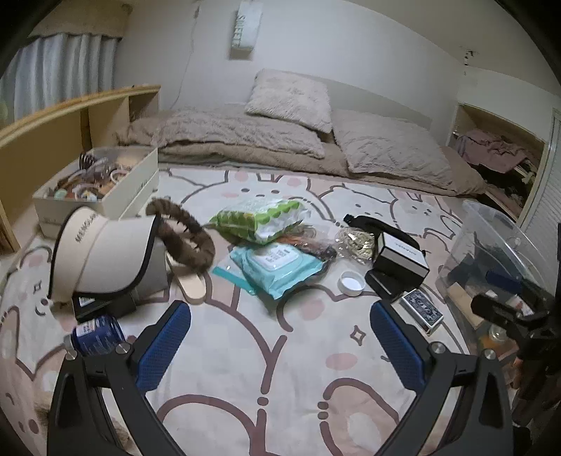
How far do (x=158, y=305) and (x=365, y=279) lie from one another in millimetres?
372

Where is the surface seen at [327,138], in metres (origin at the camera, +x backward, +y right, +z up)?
(-0.911, 0.230, 0.478)

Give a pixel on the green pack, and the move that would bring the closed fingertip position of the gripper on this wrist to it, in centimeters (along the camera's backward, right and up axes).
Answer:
(263,219), offset (-22.7, -2.5, 6.9)

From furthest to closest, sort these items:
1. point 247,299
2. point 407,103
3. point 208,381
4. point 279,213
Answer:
point 407,103 → point 279,213 → point 247,299 → point 208,381

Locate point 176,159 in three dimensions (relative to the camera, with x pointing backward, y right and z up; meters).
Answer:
(-0.683, -0.370, 0.294)

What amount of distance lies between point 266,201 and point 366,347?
0.315m

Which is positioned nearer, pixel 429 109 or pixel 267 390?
pixel 267 390

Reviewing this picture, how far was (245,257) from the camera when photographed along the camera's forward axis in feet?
1.249

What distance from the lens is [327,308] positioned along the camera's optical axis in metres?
0.329

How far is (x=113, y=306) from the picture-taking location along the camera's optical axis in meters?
0.231

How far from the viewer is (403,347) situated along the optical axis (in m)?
0.072

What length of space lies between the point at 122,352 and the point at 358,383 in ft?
0.920

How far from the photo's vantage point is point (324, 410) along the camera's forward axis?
0.199m

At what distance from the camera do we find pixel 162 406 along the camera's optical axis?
168 millimetres

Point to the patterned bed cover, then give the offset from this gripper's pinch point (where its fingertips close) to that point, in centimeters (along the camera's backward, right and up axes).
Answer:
(245, 386), offset (-8.8, -4.0, -14.4)

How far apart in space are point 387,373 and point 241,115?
925mm

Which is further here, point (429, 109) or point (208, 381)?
point (429, 109)

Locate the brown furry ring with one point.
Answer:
[194,235]

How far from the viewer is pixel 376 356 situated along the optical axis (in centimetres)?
26.3

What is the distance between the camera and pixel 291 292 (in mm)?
352
